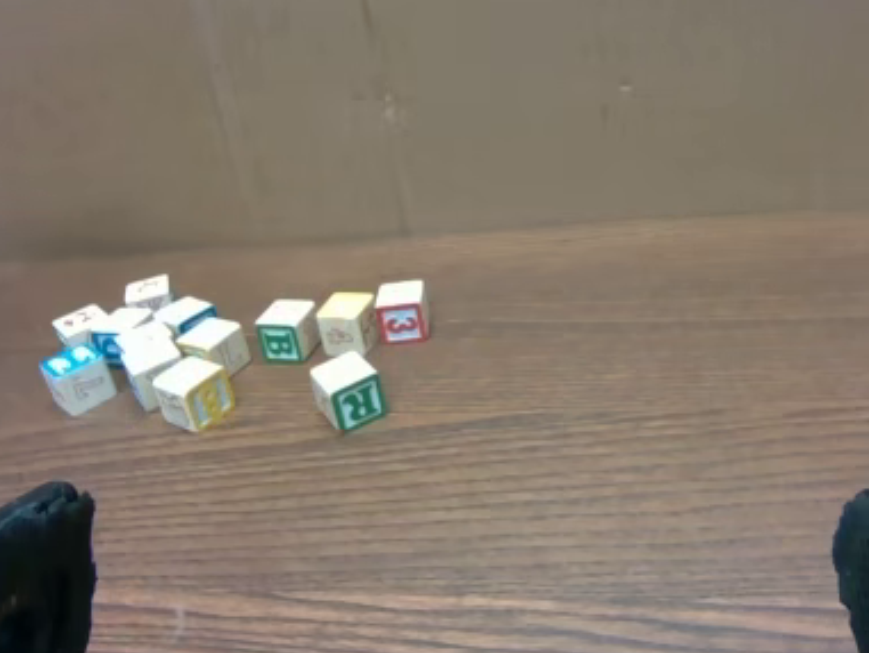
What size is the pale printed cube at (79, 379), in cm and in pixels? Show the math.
True size ≈ 3.9 cm
Edges: (65, 350), (92, 405)
Size in the image = sqrt((92 - 65)^2 + (405 - 350)^2) = 61 px
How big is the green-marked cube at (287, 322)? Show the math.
True size ≈ 4.0 cm
Edges: (287, 300), (287, 361)
Size in the image = 361 - 300 = 61 px
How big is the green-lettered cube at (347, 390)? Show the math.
True size ≈ 4.0 cm
Edges: (332, 359), (363, 422)
Size in the image = sqrt((363 - 332)^2 + (422 - 359)^2) = 70 px
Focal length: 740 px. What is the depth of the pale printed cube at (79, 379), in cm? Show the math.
Depth = focal length * true size / size in the image = 740 * 3.9 / 61 = 47.3 cm
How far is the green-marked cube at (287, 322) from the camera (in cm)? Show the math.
Depth = focal length * true size / size in the image = 740 * 4.0 / 61 = 48.5 cm
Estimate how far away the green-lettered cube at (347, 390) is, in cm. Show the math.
Depth = focal length * true size / size in the image = 740 * 4.0 / 70 = 42.3 cm
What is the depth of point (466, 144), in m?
0.606
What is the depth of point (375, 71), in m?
0.591
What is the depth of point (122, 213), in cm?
68.6
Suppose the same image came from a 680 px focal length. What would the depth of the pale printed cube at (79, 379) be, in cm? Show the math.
Depth = focal length * true size / size in the image = 680 * 3.9 / 61 = 43.5 cm
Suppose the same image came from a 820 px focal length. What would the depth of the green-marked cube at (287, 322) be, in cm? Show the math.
Depth = focal length * true size / size in the image = 820 * 4.0 / 61 = 53.8 cm
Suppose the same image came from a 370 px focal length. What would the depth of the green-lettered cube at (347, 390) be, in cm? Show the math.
Depth = focal length * true size / size in the image = 370 * 4.0 / 70 = 21.1 cm
